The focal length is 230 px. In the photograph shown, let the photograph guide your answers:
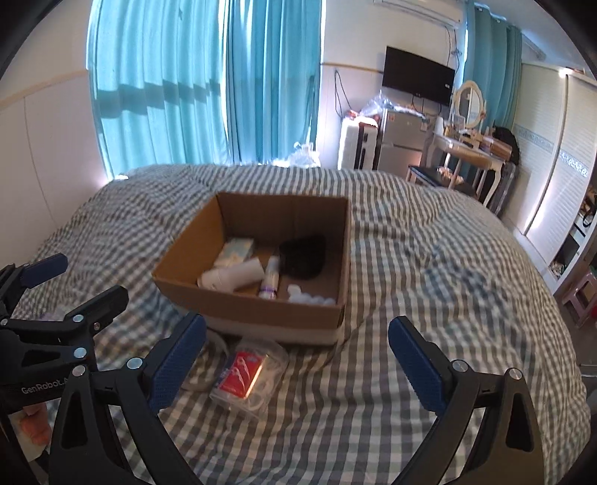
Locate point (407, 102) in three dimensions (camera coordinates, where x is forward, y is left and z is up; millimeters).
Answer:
(1663, -1029, 1411)

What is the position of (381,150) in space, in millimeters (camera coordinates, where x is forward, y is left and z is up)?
(1702, -692, 838)

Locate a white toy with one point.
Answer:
(306, 297)

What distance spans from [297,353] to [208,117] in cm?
197.2

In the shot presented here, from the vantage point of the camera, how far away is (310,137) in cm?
212.3

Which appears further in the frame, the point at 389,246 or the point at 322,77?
the point at 322,77

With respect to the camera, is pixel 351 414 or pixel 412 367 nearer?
pixel 412 367

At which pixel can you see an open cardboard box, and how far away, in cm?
(261, 315), 22.2 cm

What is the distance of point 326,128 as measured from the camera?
2014 mm

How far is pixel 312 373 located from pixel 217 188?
48.7cm

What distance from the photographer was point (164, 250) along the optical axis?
0.371 m

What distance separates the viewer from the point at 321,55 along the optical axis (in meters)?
1.532

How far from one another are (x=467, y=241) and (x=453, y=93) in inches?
86.35

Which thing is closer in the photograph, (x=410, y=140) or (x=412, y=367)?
(x=412, y=367)

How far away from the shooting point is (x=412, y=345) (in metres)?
0.084

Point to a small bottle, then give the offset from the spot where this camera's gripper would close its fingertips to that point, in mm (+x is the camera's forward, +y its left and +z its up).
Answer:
[271,280], offset (211, 41, -7)

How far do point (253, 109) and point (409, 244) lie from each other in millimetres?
2195

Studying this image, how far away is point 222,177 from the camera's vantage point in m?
0.617

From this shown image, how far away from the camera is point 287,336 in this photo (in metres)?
0.244

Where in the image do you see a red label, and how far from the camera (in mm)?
(248,373), 201 mm

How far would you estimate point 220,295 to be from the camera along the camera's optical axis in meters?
0.212
